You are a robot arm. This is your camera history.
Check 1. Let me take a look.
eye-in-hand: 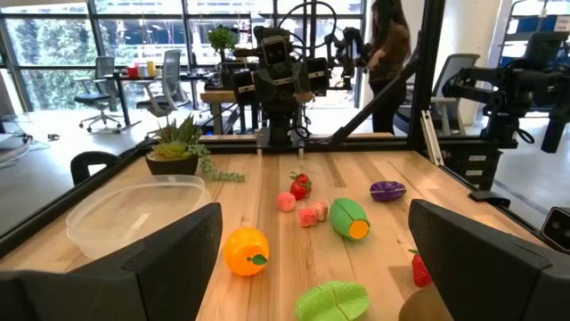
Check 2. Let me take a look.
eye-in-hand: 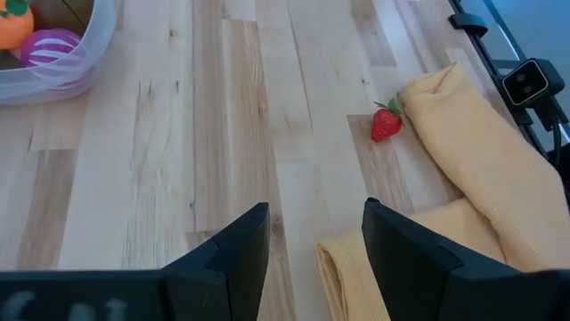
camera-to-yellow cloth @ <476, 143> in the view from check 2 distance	12.5 inches
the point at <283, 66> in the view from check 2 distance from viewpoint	13.4 inches
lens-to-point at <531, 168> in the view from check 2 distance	12.4 inches
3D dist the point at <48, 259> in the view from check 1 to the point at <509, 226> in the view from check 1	25.3 inches
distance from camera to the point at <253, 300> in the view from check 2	3.2 inches
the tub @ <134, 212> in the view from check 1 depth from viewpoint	18.4 inches
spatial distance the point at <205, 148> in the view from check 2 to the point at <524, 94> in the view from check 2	15.3 inches
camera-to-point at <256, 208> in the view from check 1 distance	19.2 inches
